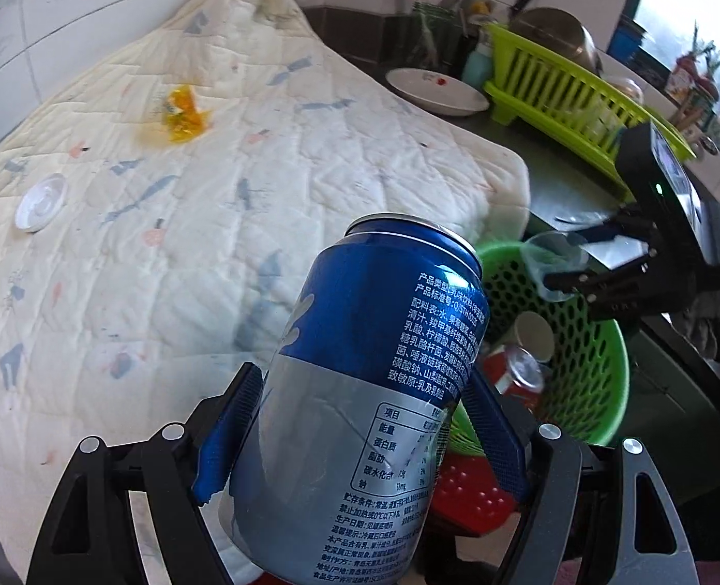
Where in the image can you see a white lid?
(42,203)

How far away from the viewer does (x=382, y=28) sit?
510 millimetres

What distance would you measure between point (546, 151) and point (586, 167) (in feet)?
0.33

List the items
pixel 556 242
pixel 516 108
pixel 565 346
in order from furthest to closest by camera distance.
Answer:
pixel 516 108, pixel 565 346, pixel 556 242

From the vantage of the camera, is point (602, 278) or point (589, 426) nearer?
point (602, 278)

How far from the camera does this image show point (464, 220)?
0.32 meters

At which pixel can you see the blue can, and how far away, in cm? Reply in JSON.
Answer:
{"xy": [360, 415], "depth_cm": 7.5}

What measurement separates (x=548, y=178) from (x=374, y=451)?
48.6 centimetres

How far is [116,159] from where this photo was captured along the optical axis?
1.014ft

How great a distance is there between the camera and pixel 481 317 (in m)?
0.10

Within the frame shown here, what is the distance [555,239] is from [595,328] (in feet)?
0.58

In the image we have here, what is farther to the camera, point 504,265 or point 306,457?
point 504,265

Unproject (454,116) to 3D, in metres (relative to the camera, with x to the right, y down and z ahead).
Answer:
(0.161, -0.296, 0.464)

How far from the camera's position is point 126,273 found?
0.750 feet

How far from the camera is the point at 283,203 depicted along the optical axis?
291mm

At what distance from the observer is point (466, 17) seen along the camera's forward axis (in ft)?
1.62

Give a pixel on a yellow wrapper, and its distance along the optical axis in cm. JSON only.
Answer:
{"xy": [181, 115], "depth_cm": 31.9}

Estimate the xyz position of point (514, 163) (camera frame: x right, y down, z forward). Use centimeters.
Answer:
(20.1, -16.7, 35.6)

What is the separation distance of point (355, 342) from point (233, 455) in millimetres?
52

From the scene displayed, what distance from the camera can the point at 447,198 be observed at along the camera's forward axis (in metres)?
0.32
